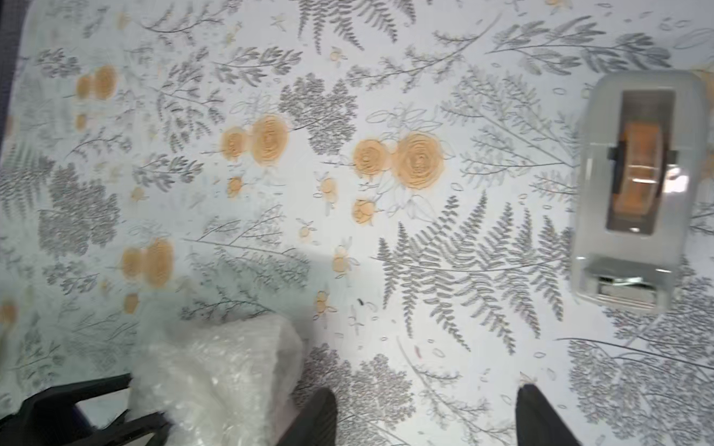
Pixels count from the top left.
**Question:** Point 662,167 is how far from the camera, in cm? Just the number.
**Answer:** 14.6

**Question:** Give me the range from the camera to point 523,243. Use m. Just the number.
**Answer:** 0.224

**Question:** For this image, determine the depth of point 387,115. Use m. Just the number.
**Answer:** 0.278

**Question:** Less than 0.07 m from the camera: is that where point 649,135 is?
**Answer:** no

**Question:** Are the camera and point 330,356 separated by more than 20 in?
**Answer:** no

